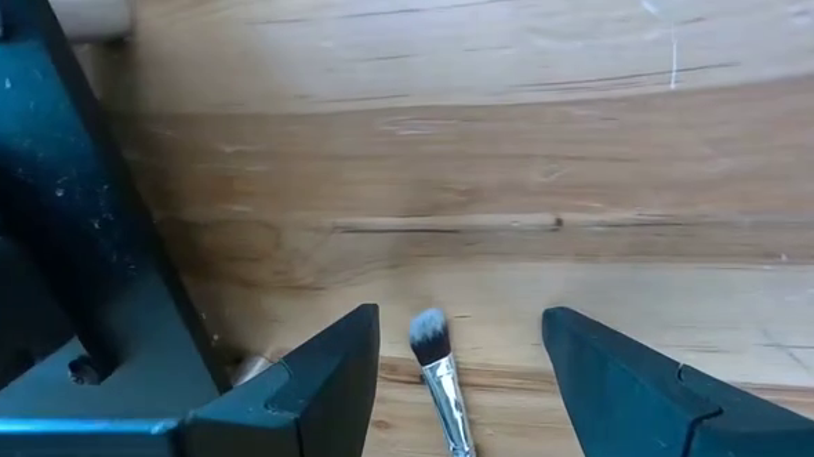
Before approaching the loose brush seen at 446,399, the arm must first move 0.01 meters left and 0.02 meters down.
